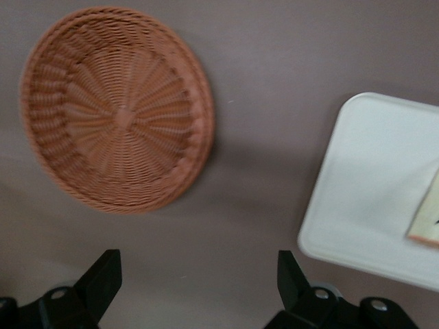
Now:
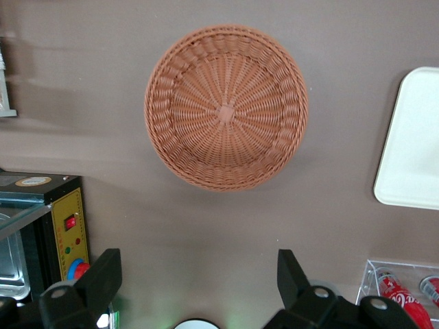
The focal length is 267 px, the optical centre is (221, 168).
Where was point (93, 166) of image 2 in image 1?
out of view
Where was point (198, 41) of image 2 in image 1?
[85, 24]
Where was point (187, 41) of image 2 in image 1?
[69, 22]
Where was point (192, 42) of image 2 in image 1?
[77, 25]
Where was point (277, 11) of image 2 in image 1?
[194, 0]
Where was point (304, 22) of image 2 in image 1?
[226, 17]
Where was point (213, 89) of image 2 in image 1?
[113, 87]
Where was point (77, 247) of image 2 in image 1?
out of view
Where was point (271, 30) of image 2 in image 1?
[186, 23]
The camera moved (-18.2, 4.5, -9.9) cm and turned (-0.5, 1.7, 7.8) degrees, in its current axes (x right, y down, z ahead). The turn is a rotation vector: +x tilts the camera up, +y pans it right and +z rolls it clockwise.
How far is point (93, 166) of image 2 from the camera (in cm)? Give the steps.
Match in image 1: out of view, so can't triangulate
Depth by eye ~ 57.9 cm
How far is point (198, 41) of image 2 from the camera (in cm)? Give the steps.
Match in image 1: (85, 24)
Lens distortion: small
Without the rotation = (85, 24) rotated by (0.5, -1.7, -7.8) degrees = (55, 39)
Disparity in x = 55 - 198 = -143 px
Pixels from centre = 55 - 221 = -166 px
Depth = (focal length * move right - pixels from centre * move ahead) / disparity = (267 * (-18.2) - (-166) * (-9.9)) / (-143) = (-4859.4 - 1643.4) / (-143) = -6502.8 / (-143) = 45.5 cm
